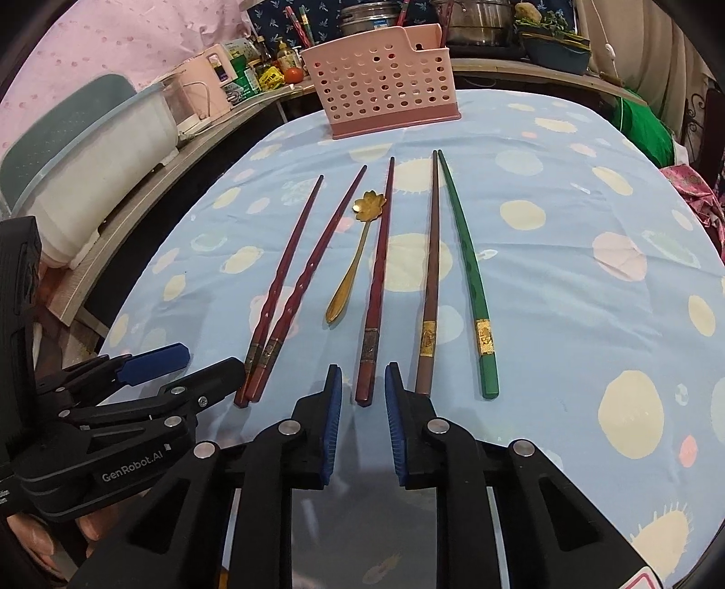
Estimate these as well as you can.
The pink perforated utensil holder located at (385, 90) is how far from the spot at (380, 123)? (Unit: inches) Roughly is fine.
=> 2 in
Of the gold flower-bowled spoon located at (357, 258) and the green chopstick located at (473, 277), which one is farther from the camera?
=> the gold flower-bowled spoon
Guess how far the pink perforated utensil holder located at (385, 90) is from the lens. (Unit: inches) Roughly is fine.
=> 11 in
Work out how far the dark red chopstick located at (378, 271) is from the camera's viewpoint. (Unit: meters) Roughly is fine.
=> 0.17 m
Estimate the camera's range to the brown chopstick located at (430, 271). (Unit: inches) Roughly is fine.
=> 6 in
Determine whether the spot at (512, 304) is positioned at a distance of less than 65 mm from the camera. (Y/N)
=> N
